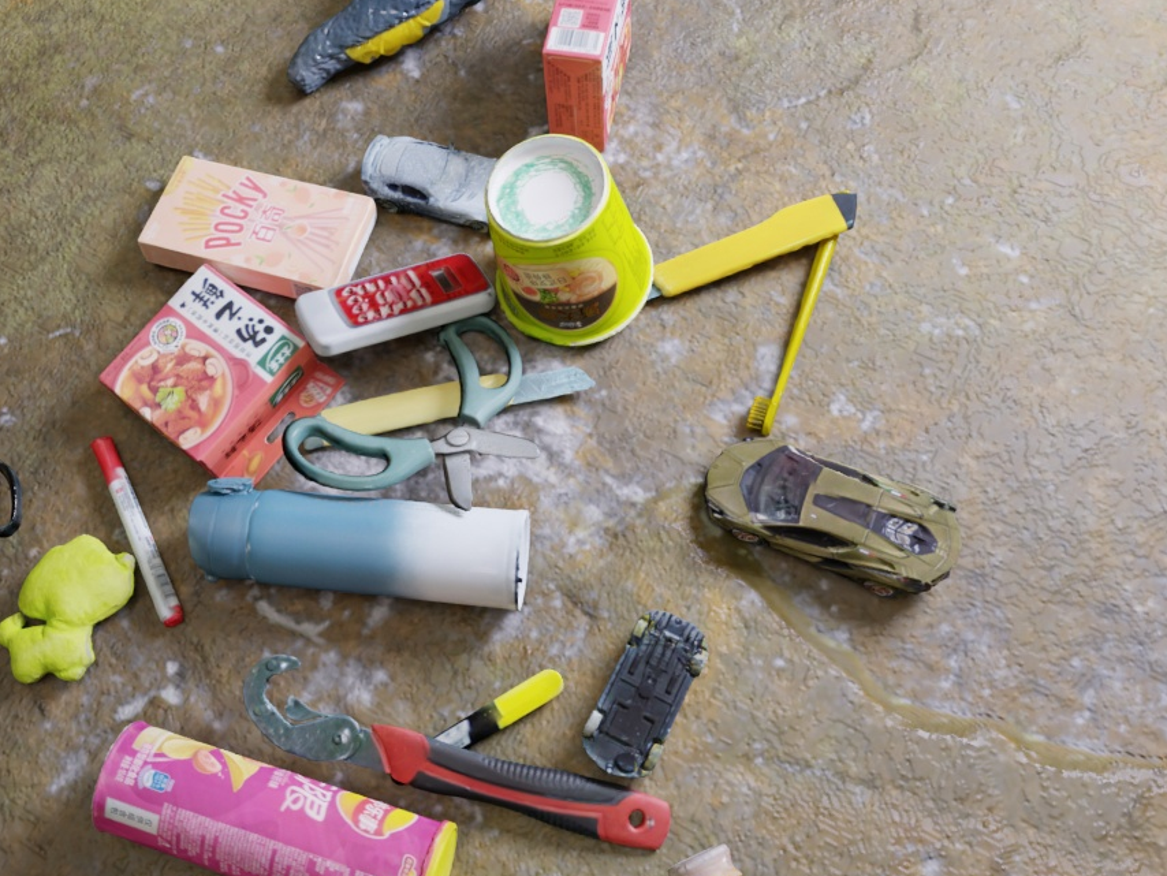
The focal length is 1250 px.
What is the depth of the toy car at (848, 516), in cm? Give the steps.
Opposite edges: (710, 466), (957, 562)
True size across the line of sight ≈ 16.7 cm
Apparent size = √((957 − 710)² + (562 − 466)²) = 265 px
Depth = focal length × true size / apparent size = 1250 × 16.7 / 265 = 78.8 cm
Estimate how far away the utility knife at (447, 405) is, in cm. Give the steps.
Opposite edges: (337, 425), (585, 372)
True size across the line of sight ≈ 17.4 cm
Apparent size = √((585 − 337)² + (425 − 372)²) = 254 px
Depth = focal length × true size / apparent size = 1250 × 17.4 / 254 = 85.6 cm
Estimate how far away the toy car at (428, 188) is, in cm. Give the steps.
Opposite edges: (361, 163), (485, 192)
True size across the line of sight ≈ 9.3 cm
Apparent size = √((485 − 361)² + (192 − 163)²) = 127 px
Depth = focal length × true size / apparent size = 1250 × 9.3 / 127 = 91.5 cm
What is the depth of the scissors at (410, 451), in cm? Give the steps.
Opposite edges: (299, 474), (511, 338)
True size across the line of sight ≈ 16.8 cm
Apparent size = √((511 − 299)² + (474 − 338)²) = 252 px
Depth = focal length × true size / apparent size = 1250 × 16.8 / 252 = 83.3 cm
